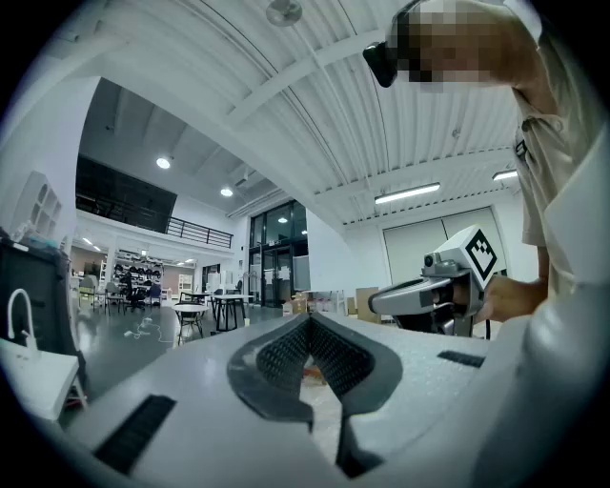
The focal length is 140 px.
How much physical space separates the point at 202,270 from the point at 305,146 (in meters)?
11.170

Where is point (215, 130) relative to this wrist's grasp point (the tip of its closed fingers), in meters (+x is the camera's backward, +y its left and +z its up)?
(-0.936, 0.880, 1.133)

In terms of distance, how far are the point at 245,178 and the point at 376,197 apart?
4.575 metres

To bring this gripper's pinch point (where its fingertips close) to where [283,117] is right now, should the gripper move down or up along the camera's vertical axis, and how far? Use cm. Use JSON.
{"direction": "up", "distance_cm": 138.7}

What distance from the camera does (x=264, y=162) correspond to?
1.573m

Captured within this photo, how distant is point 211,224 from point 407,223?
8331mm

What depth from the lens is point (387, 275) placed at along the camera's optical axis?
3557 millimetres

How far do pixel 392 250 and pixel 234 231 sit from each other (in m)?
7.536

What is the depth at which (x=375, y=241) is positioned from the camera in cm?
393.2

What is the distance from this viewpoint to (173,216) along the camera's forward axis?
502.4 centimetres

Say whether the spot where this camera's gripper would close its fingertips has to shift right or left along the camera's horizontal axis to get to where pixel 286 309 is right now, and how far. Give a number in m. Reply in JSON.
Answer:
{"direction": "left", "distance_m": 0.576}

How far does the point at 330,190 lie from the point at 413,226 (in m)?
2.814

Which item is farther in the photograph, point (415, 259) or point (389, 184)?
point (415, 259)

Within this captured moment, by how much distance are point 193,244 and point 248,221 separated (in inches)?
114.84

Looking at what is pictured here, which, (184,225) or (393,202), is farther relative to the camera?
(184,225)

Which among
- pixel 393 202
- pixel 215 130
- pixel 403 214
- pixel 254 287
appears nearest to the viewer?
pixel 215 130

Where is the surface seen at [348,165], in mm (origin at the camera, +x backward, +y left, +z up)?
(-2015, -645, 1174)

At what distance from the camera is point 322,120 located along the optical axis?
4.328ft

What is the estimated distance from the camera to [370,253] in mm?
3939

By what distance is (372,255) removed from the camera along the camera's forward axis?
3.895 m

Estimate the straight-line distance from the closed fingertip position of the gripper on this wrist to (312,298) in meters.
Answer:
4.434

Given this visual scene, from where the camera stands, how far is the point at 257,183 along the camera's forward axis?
627.6cm

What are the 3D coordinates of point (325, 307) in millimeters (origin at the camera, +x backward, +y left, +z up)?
(-3649, -515, -1768)

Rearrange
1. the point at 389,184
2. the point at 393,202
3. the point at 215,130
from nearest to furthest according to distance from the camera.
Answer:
the point at 215,130 → the point at 389,184 → the point at 393,202

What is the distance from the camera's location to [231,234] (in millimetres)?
7466

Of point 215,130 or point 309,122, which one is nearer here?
point 215,130

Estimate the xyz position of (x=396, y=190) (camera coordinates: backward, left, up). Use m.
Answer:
(-2.592, -1.842, 1.061)
